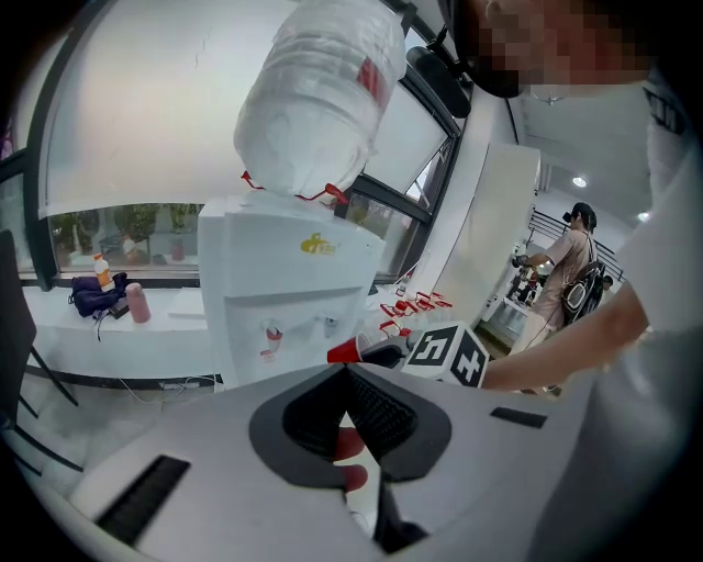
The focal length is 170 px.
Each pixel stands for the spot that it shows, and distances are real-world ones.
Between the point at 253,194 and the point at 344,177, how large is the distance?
0.529 feet

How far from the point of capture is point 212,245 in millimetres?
139

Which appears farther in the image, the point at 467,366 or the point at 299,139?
the point at 299,139

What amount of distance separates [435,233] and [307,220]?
1.409 meters

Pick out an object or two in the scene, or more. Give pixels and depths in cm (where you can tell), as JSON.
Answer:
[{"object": "person", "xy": [571, 258]}, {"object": "cup", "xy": [346, 352], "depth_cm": 28.4}, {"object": "large bottle", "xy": [319, 93]}, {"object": "dispenser", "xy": [289, 296]}]

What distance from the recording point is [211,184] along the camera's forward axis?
0.517 meters

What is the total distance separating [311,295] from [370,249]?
13.5 centimetres

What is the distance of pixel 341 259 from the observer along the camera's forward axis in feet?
0.828

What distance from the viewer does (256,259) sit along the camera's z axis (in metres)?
0.174

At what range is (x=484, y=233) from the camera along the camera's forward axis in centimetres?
100.2

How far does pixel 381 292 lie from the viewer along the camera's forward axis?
122.8cm

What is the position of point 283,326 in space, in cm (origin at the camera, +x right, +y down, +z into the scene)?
(-12.7, 8.5, 29.8)

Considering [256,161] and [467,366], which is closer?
[467,366]

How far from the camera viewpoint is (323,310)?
0.330 meters

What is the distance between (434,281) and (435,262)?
160 millimetres

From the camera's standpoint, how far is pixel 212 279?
155 mm

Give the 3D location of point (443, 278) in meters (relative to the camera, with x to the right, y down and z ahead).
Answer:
(0.763, -0.031, 1.266)

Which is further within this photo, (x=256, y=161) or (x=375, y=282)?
(x=375, y=282)
